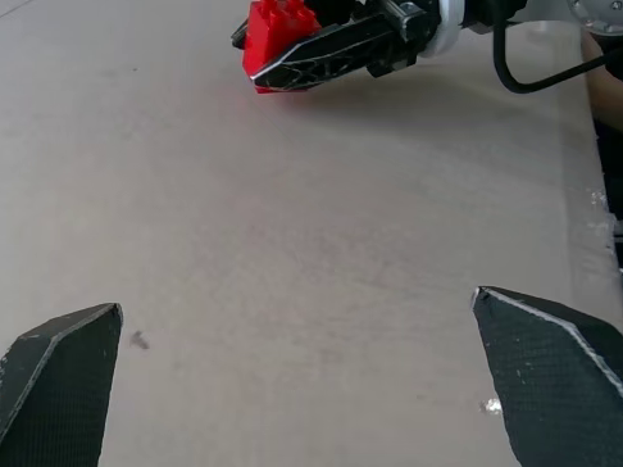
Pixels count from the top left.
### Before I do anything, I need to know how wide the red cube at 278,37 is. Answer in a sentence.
I'd say 1.5in.

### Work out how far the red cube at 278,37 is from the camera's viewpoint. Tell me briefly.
Approximately 10.2in.

